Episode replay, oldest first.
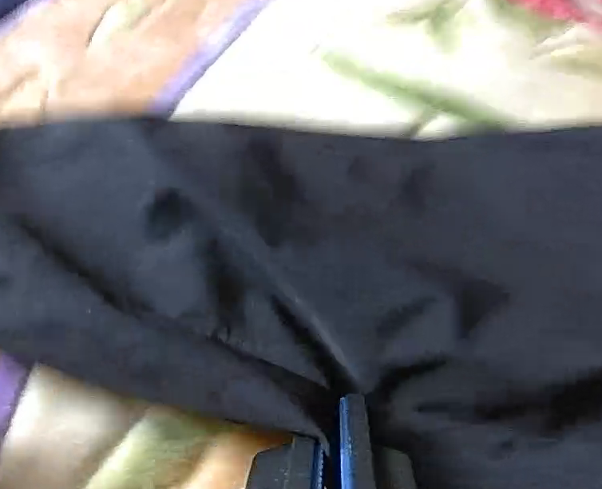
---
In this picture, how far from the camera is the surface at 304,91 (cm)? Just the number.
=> 19.8
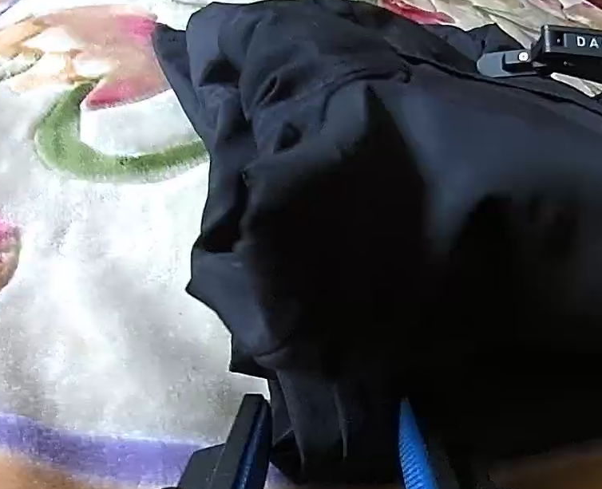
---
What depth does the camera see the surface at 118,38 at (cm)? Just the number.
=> 29.0
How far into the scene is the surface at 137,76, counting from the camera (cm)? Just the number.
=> 25.6
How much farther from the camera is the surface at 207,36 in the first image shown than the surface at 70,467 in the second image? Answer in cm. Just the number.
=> 12.3
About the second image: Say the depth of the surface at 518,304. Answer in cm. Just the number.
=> 11.2
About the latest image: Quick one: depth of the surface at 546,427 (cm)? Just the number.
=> 12.6
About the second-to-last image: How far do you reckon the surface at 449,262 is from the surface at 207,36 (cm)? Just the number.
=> 17.3
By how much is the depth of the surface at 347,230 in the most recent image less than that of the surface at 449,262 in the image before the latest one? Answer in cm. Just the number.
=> 2.4
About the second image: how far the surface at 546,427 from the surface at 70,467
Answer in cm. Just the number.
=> 13.3
